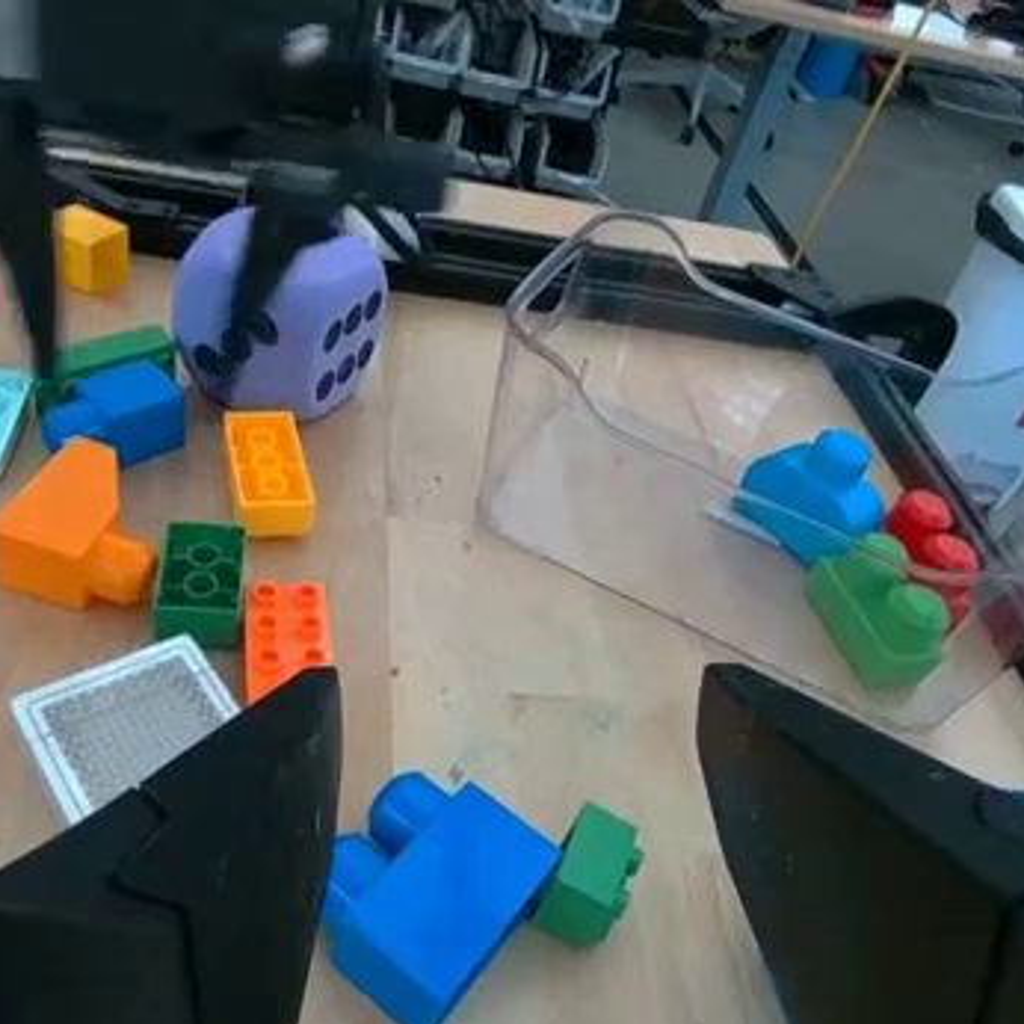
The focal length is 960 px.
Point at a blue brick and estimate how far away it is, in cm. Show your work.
Pixel: (436, 883)
Edges: (352, 981), (492, 798)
Apparent span = √((492 - 352)² + (981 - 798)²) = 230 px
Physical span ≈ 6.9 cm
Depth = focal length × physical span / apparent span = 960 × 6.9 / 230 = 28.8 cm
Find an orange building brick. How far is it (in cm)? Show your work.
Pixel: (69, 560)
Edges: (37, 473), (89, 602)
Apparent span = √((89 - 37)² + (602 - 473)²) = 139 px
Physical span ≈ 5.5 cm
Depth = focal length × physical span / apparent span = 960 × 5.5 / 139 = 38.0 cm
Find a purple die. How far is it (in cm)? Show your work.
Pixel: (285, 365)
Edges: (176, 290), (379, 344)
Apparent span = √((379 - 176)² + (344 - 290)²) = 210 px
Physical span ≈ 10.2 cm
Depth = focal length × physical span / apparent span = 960 × 10.2 / 210 = 46.6 cm
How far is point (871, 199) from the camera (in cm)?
334.3
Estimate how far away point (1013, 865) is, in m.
0.060
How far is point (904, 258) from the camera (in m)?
2.990
